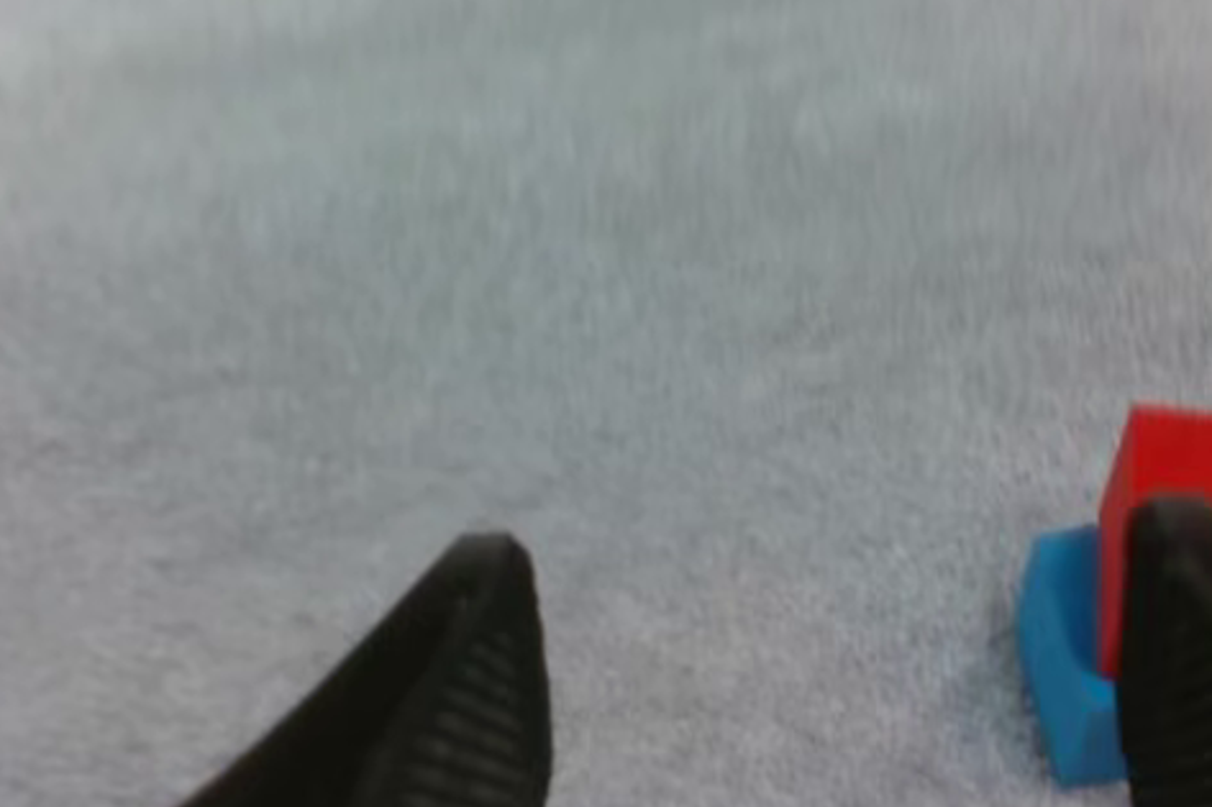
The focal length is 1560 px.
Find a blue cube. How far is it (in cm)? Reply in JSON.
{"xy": [1074, 700], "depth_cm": 28.8}
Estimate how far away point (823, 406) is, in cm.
37.8
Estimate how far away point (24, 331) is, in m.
0.423
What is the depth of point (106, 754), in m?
0.337
